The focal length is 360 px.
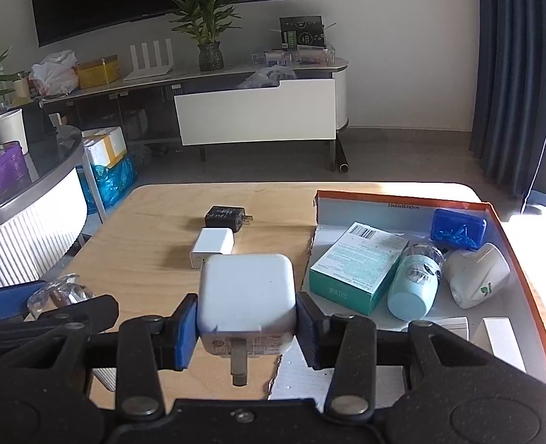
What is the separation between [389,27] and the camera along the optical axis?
4.583ft

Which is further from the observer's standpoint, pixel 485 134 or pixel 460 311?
pixel 485 134

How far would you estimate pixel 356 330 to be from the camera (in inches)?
3.51

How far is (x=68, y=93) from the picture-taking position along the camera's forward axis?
141.1cm

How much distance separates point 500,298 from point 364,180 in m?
1.118

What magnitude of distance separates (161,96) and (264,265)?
1561mm

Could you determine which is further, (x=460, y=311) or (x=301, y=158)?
(x=301, y=158)

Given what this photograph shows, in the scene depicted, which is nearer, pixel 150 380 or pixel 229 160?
pixel 150 380

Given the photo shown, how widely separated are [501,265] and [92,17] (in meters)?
1.890

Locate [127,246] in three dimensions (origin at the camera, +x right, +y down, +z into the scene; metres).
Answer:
(-0.194, 0.034, 0.455)

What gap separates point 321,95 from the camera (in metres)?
1.204

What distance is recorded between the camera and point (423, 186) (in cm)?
53.9

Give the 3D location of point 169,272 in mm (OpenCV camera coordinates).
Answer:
(-120, 59, 404)

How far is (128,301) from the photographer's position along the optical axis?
364mm

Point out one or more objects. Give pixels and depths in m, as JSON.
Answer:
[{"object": "black plug", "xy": [226, 216], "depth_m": 0.461}, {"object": "tray", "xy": [514, 303], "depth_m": 0.284}]

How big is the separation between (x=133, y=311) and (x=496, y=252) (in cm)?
36.9

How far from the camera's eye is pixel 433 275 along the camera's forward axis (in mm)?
308

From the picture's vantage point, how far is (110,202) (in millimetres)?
1342
